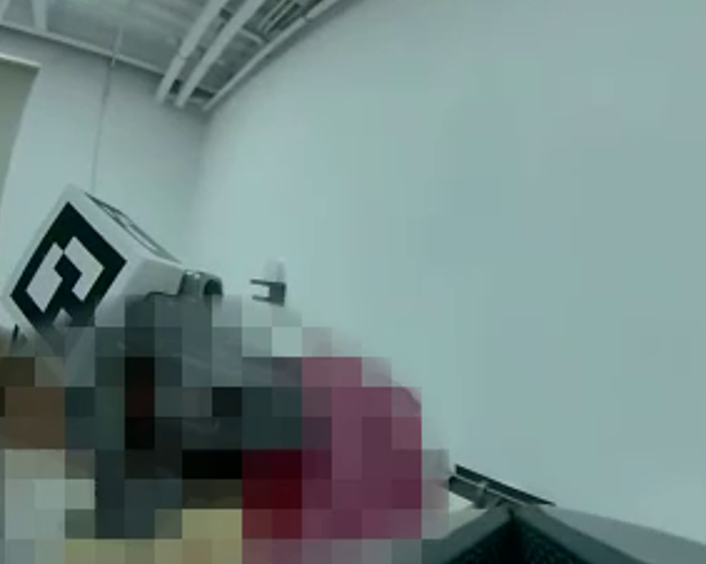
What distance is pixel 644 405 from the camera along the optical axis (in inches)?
20.49

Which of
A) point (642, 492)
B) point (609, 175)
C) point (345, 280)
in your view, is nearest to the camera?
point (642, 492)

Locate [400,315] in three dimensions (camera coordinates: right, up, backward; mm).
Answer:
(134, -97, -1102)

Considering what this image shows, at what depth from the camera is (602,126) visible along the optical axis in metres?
0.678

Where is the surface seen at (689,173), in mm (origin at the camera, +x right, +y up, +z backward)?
(612, 236, -512)

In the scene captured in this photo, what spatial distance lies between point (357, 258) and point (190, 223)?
2.531 meters

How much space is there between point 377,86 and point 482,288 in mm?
972

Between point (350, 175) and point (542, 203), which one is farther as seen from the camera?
point (350, 175)

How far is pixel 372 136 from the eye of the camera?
1.375 m

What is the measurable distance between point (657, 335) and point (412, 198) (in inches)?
31.38

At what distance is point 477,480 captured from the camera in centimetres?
77.0

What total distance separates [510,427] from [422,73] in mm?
1155

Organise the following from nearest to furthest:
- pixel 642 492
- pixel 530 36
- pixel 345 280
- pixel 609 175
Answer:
pixel 642 492 → pixel 609 175 → pixel 530 36 → pixel 345 280

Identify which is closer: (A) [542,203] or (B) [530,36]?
(A) [542,203]

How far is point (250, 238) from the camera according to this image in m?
2.143

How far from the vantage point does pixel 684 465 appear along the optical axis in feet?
1.430

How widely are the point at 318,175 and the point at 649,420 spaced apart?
1.502m

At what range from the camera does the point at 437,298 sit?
39.03 inches

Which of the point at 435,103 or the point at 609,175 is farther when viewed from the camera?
the point at 435,103

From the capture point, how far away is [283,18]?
2289 mm

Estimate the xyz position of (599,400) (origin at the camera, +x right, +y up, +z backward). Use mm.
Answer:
(466, -233, -595)

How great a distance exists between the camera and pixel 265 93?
2.457 m

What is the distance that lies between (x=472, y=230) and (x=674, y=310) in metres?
0.535
